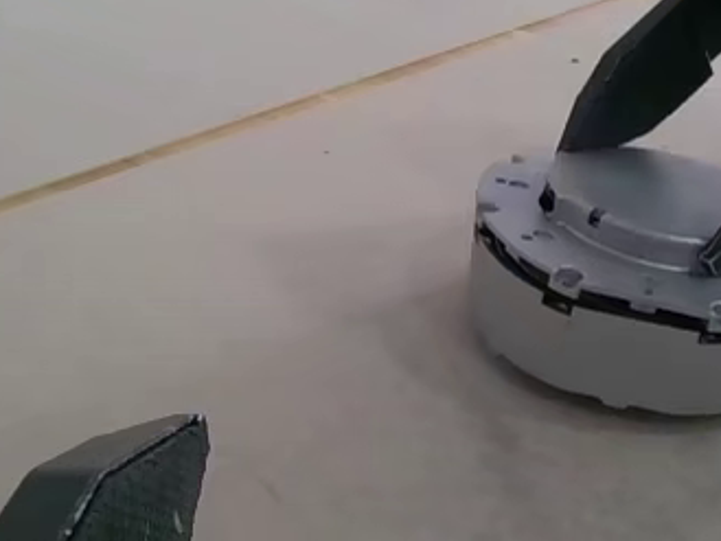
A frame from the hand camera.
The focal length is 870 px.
1. Report the depth value at pixel x=255, y=298. In mm, please.
254
2. Identify the one closer to the camera: pixel x=220, y=270 or the motor housing at x=645, y=325.
motor housing at x=645, y=325
3. Would you say pixel x=487, y=358 sits under 400mm away from the camera?
yes
4. Depth-wise, pixel x=518, y=47 or pixel x=476, y=500: which comes first?
pixel x=476, y=500
5. need distance the motor housing at x=645, y=325 to the lid at x=658, y=217
In mm, please.
33
6. Which one is closer to the lens, the lid at x=658, y=217 or pixel x=332, y=141, in this image?
lid at x=658, y=217
